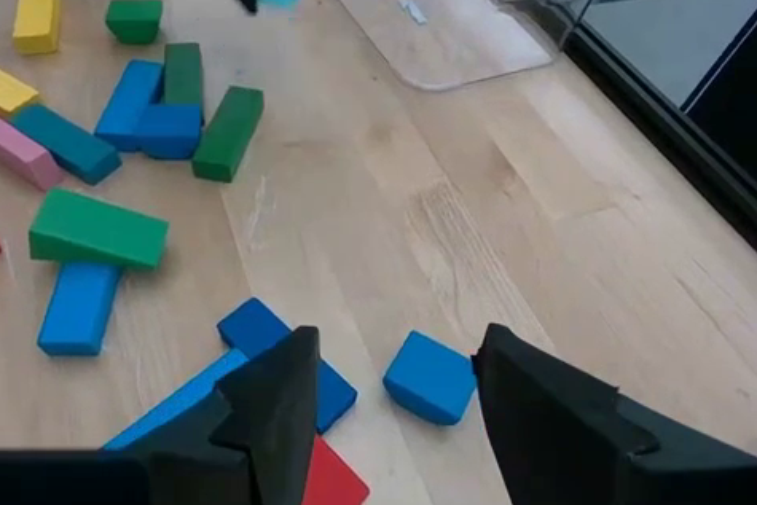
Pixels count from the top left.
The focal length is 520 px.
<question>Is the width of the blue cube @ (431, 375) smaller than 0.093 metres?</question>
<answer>yes</answer>
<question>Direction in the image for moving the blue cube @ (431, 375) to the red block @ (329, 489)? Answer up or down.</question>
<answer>down</answer>
